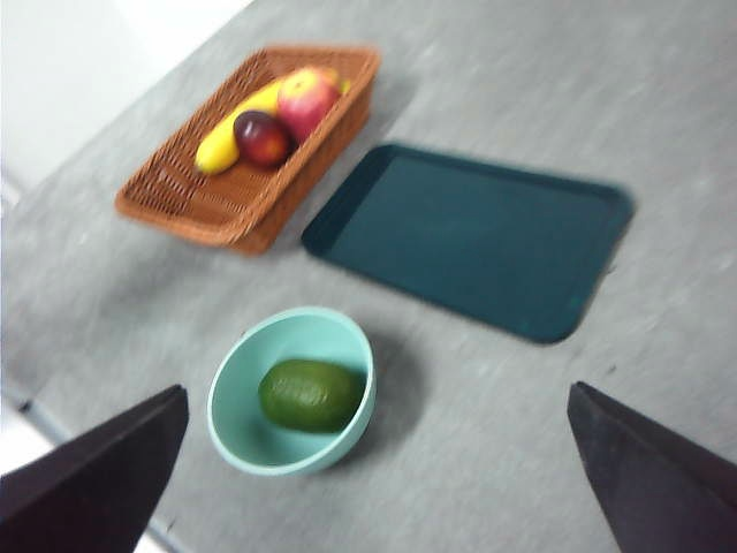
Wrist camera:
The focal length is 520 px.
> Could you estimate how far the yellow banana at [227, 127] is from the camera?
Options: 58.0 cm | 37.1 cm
58.0 cm
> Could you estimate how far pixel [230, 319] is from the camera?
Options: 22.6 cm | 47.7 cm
47.7 cm
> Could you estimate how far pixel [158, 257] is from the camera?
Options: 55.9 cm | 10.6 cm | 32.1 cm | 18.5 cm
55.9 cm
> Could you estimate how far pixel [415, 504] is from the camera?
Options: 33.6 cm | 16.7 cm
33.6 cm
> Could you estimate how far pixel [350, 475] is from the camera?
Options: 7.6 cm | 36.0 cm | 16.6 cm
36.0 cm
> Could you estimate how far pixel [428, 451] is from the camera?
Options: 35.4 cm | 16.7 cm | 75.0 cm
35.4 cm
